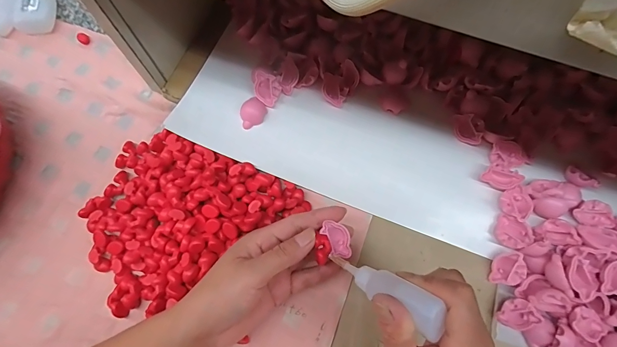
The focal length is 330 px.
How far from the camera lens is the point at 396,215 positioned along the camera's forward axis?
357 mm

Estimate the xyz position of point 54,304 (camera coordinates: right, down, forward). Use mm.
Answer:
(-247, 127, 325)

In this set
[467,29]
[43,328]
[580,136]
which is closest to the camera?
[467,29]

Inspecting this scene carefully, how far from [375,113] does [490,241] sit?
179 millimetres

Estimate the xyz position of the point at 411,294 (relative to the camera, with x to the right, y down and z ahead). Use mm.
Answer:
(63, 74, 204)

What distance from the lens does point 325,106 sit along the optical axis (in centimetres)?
37.4

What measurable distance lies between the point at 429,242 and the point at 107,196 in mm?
337

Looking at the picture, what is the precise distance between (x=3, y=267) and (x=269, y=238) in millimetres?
280

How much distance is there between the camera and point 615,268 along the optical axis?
29.2cm

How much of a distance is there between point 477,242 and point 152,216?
0.330 m

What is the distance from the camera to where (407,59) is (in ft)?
1.257

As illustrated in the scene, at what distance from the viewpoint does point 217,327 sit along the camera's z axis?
248 mm

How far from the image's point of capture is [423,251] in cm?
34.4

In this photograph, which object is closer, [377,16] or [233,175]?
[233,175]

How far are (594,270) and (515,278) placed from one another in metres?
0.063

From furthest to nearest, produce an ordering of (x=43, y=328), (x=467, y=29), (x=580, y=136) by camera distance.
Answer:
(x=580, y=136) → (x=43, y=328) → (x=467, y=29)

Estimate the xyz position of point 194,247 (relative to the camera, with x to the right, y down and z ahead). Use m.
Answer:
(-0.107, 0.069, 0.313)

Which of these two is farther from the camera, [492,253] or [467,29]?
[492,253]

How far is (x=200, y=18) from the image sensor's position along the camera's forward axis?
39.4 centimetres

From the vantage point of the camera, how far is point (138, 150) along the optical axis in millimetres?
365

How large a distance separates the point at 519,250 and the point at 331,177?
0.646 feet

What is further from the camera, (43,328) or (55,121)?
(55,121)

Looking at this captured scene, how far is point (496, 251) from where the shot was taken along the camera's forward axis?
0.336 m
